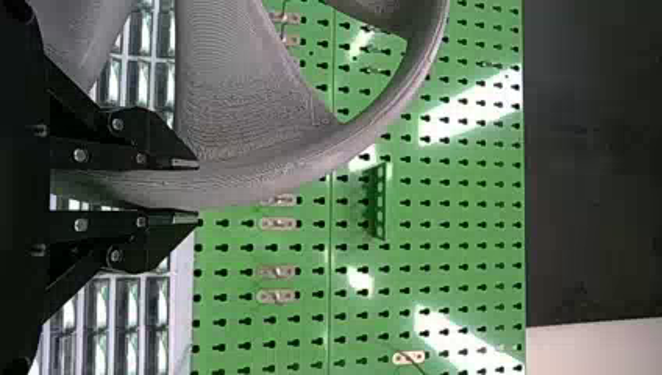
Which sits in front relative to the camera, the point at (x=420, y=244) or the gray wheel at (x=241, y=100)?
gray wheel at (x=241, y=100)
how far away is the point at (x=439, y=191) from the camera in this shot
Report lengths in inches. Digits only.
31.1
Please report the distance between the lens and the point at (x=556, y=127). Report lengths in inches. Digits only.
37.5
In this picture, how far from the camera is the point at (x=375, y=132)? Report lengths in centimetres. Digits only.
14.6
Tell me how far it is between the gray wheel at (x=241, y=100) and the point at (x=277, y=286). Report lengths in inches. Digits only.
23.9
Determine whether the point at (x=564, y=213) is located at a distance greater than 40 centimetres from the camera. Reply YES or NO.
YES.
